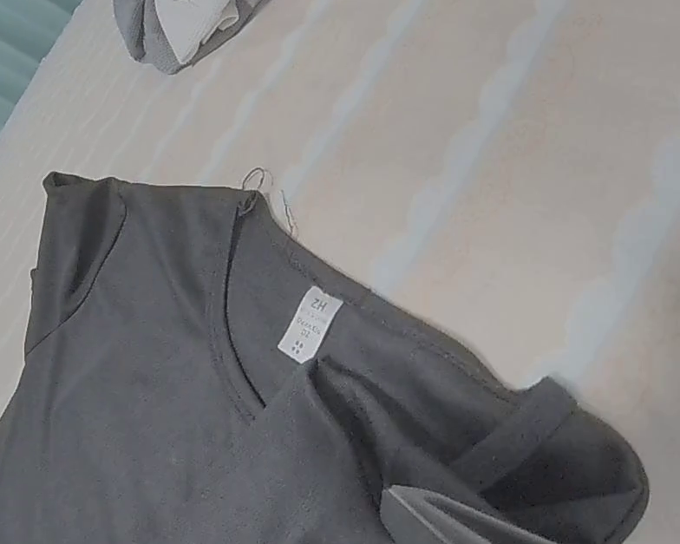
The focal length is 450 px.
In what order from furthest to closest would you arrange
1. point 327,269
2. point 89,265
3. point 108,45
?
point 108,45, point 89,265, point 327,269

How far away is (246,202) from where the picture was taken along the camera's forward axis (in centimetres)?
23.9

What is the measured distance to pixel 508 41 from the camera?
0.198 m

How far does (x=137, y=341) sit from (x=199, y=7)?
26.4 centimetres

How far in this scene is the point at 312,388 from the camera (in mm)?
171

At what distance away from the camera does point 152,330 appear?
25.0 centimetres

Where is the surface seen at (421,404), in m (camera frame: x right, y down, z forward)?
(0.029, 0.044, 0.156)

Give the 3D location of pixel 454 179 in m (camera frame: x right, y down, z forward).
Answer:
(0.048, -0.037, 0.192)

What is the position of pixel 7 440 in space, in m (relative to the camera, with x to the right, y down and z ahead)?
(-0.269, 0.148, 0.292)

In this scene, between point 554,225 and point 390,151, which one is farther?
point 390,151

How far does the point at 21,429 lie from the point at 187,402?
7.87 inches

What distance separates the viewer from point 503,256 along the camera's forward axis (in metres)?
0.170

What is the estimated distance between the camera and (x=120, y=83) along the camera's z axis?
18.13 inches

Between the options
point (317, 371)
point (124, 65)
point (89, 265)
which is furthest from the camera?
point (124, 65)

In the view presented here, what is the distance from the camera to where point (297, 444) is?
0.164 metres

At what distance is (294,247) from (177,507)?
0.456ft

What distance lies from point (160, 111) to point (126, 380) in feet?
0.805

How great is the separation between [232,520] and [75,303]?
0.751ft

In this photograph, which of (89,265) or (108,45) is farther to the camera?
(108,45)

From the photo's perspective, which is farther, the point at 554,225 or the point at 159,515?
the point at 159,515

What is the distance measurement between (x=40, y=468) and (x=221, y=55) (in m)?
0.354

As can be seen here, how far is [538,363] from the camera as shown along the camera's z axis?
15.0 centimetres

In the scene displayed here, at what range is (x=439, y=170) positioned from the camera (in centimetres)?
19.7
